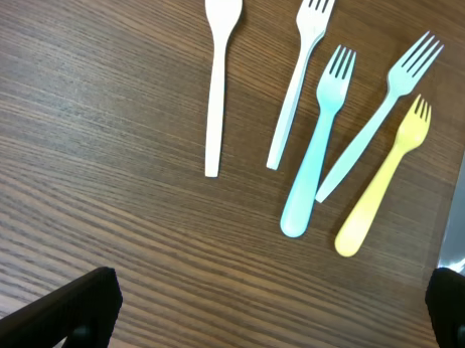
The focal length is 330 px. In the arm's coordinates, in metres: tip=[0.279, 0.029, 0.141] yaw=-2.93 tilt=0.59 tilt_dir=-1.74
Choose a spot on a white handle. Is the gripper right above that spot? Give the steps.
White handle: pixel (288, 112)
Going straight down, the gripper lands at: (224, 227)
Error right in the image ~ 0.048 m
Error up in the image ~ 0.092 m
Image right, in the arm's axes = (cos(yaw), sin(yaw)) = (cos(-2.93), sin(-2.93)) = (-0.978, -0.210)
Image up, in the arm's axes = (-sin(yaw), cos(yaw)) = (0.210, -0.978)
Move = error right * image right + error up * image up = 0.048 * (-0.978, -0.210) + 0.092 * (0.210, -0.978) = (-0.028, -0.100) m
Target = tip + move = (0.279, 0.029) + (-0.028, -0.100) = (0.251, -0.071) m
Distance to move = sqrt((-0.028)**2 + (-0.100)**2) = 0.104 m
Lined up (within 0.02 m)? 0.104 >= 0.02, so no
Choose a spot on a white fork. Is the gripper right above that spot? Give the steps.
White fork: pixel (222, 10)
Going straight down, the gripper lands at: (224, 227)
Error right in the image ~ -0.007 m
Error up in the image ~ 0.164 m
Image right, in the arm's axes = (cos(yaw), sin(yaw)) = (cos(-2.93), sin(-2.93)) = (-0.978, -0.210)
Image up, in the arm's axes = (-sin(yaw), cos(yaw)) = (0.210, -0.978)
Move = error right * image right + error up * image up = -0.007 * (-0.978, -0.210) + 0.164 * (0.210, -0.978) = (0.041, -0.159) m
Target = tip + move = (0.279, 0.029) + (0.041, -0.159) = (0.320, -0.130) m
Distance to move = sqrt(0.041**2 + (-0.159)**2) = 0.164 m
Lined up (within 0.02 m)? 0.164 >= 0.02, so no
